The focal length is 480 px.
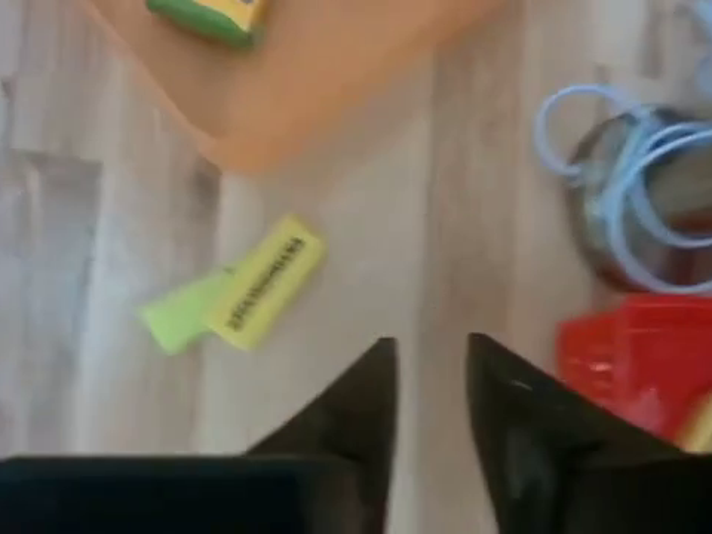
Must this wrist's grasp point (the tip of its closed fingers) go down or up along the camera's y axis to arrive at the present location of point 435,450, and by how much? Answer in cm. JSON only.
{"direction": "down", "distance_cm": 6.0}

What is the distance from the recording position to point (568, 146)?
23.4 centimetres

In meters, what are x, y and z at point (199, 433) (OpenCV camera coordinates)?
(-0.059, 0.064, 0.187)

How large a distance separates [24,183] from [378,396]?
172 mm

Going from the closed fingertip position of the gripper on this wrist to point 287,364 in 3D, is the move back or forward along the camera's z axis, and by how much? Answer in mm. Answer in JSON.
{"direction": "forward", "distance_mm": 88}

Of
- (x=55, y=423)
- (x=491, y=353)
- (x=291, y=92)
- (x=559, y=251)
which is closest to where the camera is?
(x=491, y=353)

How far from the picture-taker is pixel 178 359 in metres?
0.19

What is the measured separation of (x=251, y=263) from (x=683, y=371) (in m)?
0.21

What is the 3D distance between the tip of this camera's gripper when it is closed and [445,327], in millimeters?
106

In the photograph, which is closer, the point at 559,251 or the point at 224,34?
the point at 224,34

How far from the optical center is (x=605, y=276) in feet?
0.75

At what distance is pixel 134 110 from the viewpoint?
0.632 feet

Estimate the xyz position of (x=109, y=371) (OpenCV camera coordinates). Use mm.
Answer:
(-90, 39, 182)

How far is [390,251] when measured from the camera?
0.688 feet

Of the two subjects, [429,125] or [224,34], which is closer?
[224,34]

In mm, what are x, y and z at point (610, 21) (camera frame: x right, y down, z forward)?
(136, -132, 247)

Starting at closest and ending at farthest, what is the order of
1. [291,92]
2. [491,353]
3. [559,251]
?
[491,353], [291,92], [559,251]

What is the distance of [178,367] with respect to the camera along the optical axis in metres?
0.19

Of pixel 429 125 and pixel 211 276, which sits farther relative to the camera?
pixel 429 125

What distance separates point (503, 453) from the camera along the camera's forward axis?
0.08m

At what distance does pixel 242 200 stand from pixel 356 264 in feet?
0.17

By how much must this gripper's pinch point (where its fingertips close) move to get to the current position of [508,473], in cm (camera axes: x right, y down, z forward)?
(0.6, 1.3, -3.3)

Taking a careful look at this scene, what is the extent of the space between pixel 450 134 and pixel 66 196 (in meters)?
0.16

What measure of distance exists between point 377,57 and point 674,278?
17.2 centimetres

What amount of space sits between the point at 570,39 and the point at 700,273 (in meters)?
0.14

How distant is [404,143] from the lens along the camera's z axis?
0.21 meters

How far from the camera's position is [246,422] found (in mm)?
191
